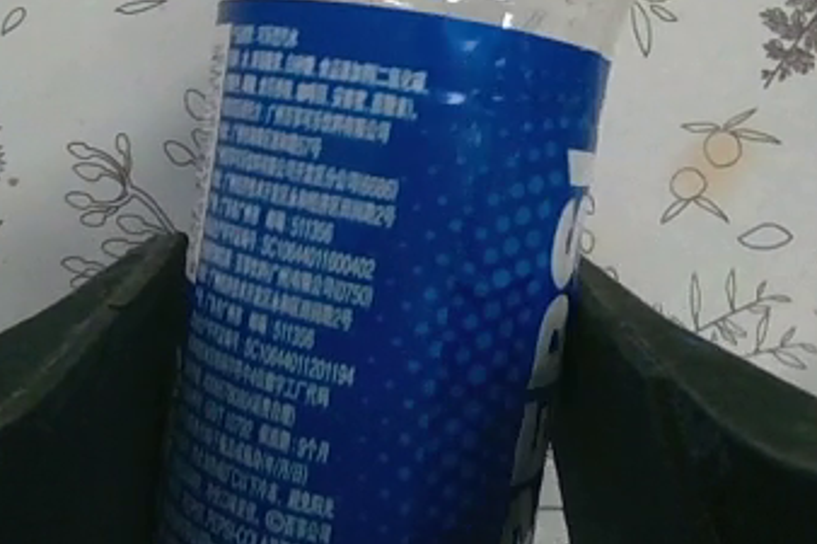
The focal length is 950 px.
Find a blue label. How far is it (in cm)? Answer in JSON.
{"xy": [385, 259], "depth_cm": 10.6}
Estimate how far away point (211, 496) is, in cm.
10.9
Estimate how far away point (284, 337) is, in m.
0.108
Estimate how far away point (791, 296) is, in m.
0.170
